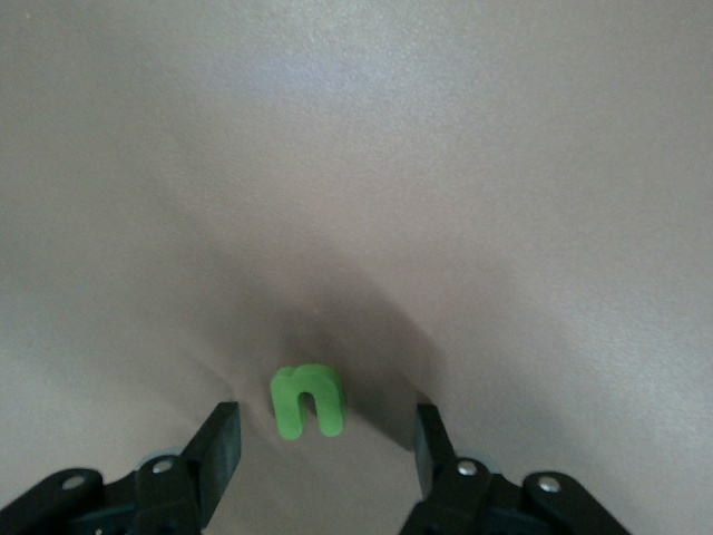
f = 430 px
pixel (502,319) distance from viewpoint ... 14.6 centimeters
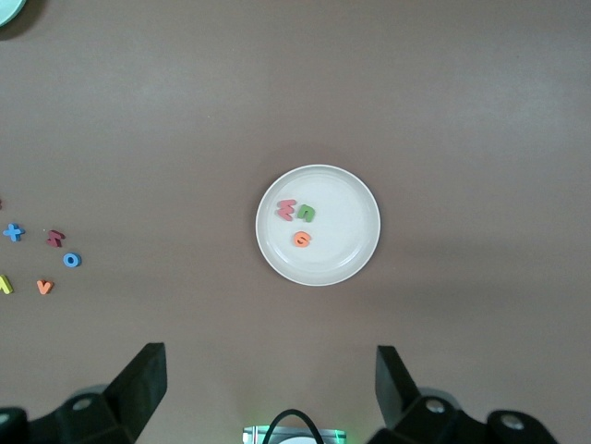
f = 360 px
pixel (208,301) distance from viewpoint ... 62.5 centimeters
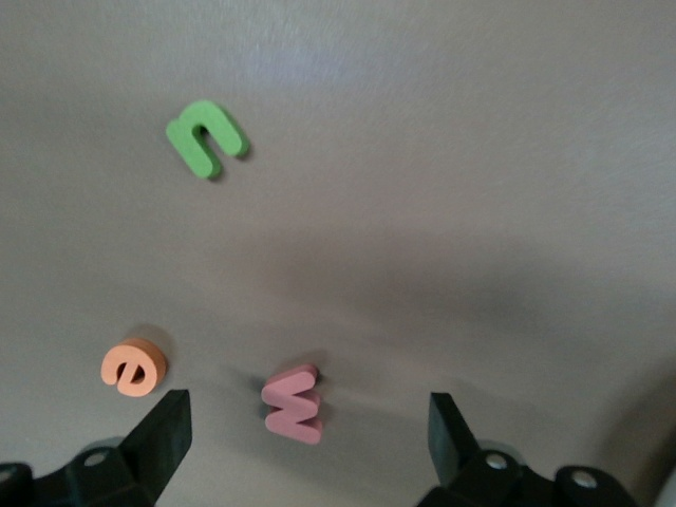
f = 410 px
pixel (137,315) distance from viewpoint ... 18.1 centimeters
